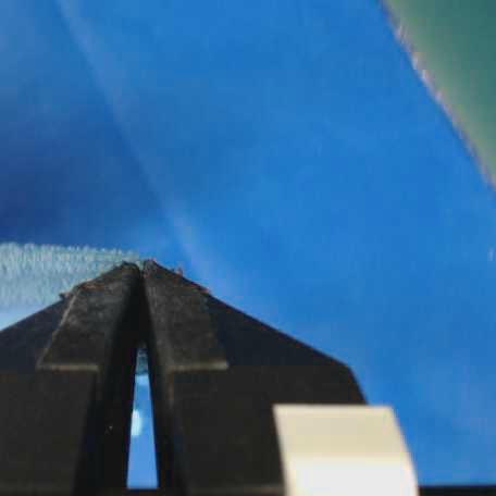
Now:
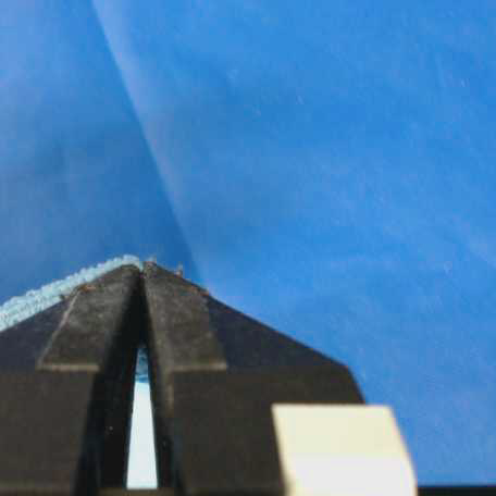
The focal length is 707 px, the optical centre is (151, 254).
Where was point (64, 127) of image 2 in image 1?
[23, 55]
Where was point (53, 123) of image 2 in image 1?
[15, 53]
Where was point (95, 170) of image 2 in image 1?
[47, 82]
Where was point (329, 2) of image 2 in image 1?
out of view
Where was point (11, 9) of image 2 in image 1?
out of view
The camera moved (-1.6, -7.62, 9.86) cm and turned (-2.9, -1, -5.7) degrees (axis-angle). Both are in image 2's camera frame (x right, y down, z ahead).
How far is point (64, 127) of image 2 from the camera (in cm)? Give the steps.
Same point in image 1: (23, 55)
Lens distortion: small
Corrected for the turn = (23, 55) rotated by (2.9, 1, 5.7) degrees = (56, 5)
Shift in y = 5 - 127 = -122 px
Pixels from centre = 5 - 254 = -249 px
Depth = (focal length * move down - pixels from centre * move ahead) / shift = (707 * (-7.62) - (-249) * 9.86) / (-122) = (-5387.34 - (-2455.14)) / (-122) = -2932.2 / (-122) = 24.0 cm
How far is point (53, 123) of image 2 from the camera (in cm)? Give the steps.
Same point in image 1: (15, 53)
Lens distortion: small
Corrected for the turn = (15, 53) rotated by (2.9, 1, 5.7) degrees = (48, 2)
Shift in y = 2 - 123 = -121 px
Pixels from centre = 2 - 254 = -252 px
Depth = (focal length * move down - pixels from centre * move ahead) / shift = (707 * (-7.62) - (-252) * 9.86) / (-121) = (-5387.34 - (-2484.72)) / (-121) = -2902.62 / (-121) = 24.0 cm
